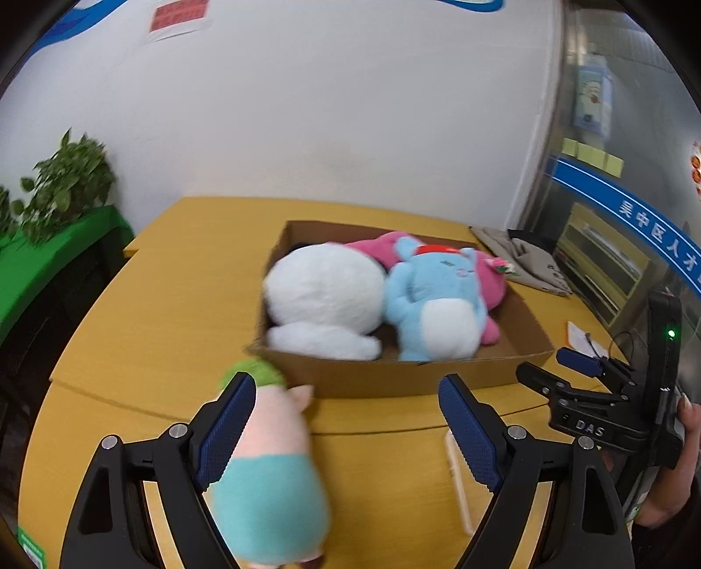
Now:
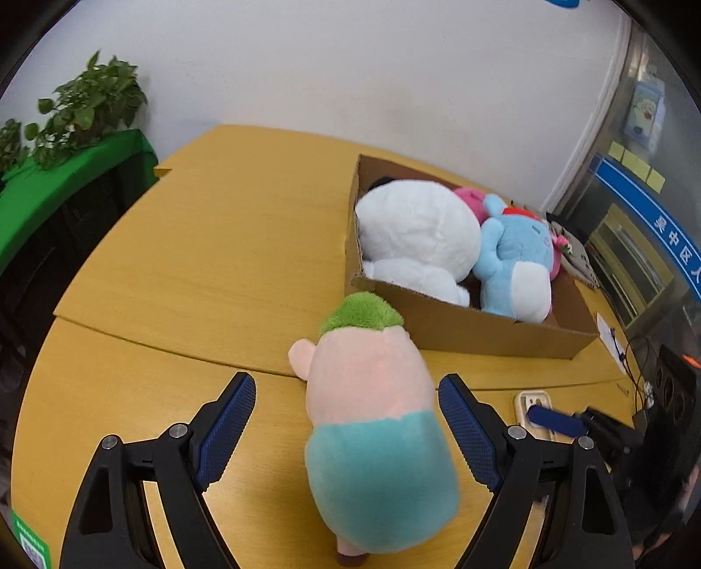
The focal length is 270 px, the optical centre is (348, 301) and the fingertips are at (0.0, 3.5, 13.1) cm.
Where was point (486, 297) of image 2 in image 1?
[401, 342]
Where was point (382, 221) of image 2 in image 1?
[278, 291]
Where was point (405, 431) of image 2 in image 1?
[257, 467]
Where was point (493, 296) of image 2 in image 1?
[407, 340]
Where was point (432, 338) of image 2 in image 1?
[328, 389]
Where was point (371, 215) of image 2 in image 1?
[272, 286]
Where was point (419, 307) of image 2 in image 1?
[304, 366]
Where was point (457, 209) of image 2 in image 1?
[346, 267]
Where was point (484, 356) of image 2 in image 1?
[400, 398]
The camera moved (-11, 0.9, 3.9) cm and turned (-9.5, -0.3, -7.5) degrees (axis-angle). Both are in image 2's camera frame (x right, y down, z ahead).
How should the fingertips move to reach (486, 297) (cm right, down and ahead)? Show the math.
Match in image 1: (401, 342)
Lens distortion: too large to triangulate
Estimated depth ≈ 31.8 cm
Right of the camera ≈ 17.8 cm
Down from the camera ≈ -0.4 cm
Offset = (right, down, depth) − fingertips = (17.8, -0.4, 31.8) − (0.0, 3.5, 13.1) = (17.8, -3.9, 18.7) cm
If I closed now, would that point be between the fingertips? no
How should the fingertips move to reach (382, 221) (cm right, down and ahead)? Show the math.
Match in image 1: (278, 291)
Lens distortion: small
With the camera's turn undone = (278, 291) rotated by (9.5, 0.3, 7.5) degrees = (283, 236)
Shift in x = 283 − 382 = -99 px
Pixels from centre = 283 − 348 = -65 px
Depth = (focal length × move right − pixels from centre × move ahead) ÷ shift = (270 × (-11) − (-65) × 3.9) ÷ (-99) = (-2970 − (-253.5)) ÷ (-99) = -2716.5 ÷ (-99) = 27.4 cm
Right of the camera ≈ 3.6 cm
Down from the camera ≈ -8.4 cm
Offset = (right, down, depth) − fingertips = (3.6, -8.4, 27.4) − (0.0, 3.5, 13.1) = (3.6, -11.9, 14.3) cm
If I closed now, would that point be between the fingertips? no
